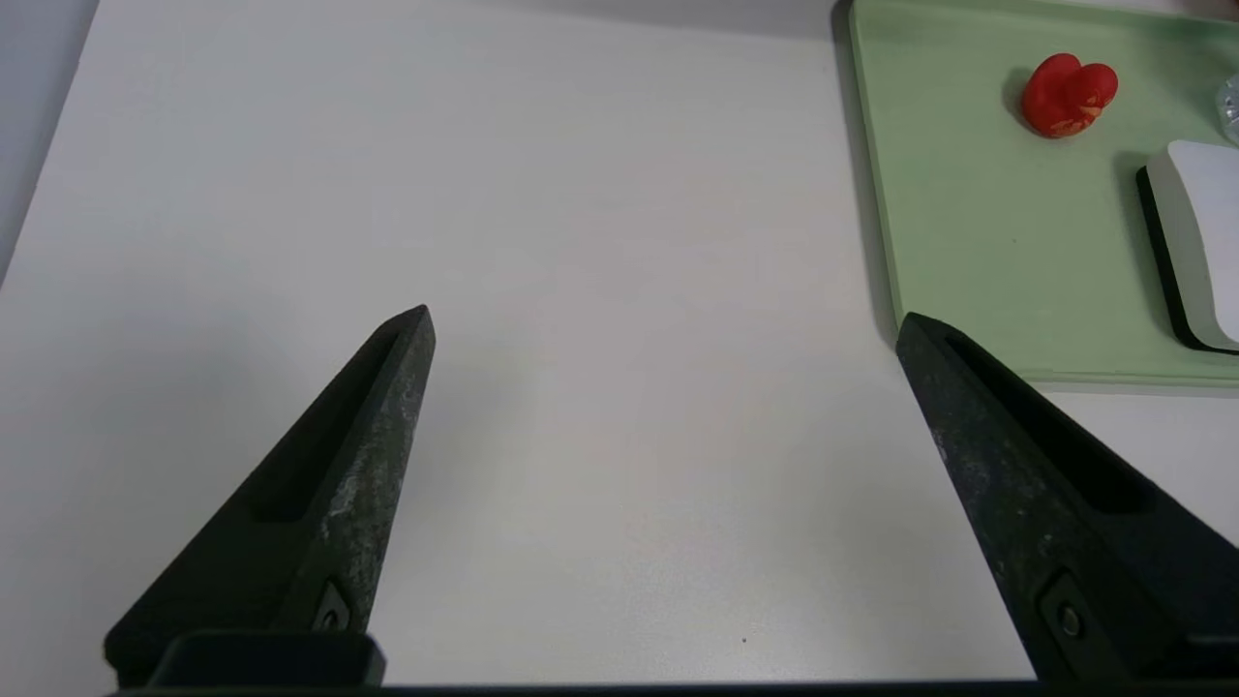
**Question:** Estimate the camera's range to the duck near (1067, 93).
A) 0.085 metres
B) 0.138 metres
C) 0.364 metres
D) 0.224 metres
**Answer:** C

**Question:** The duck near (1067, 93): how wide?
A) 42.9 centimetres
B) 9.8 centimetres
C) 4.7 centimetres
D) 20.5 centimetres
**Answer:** C

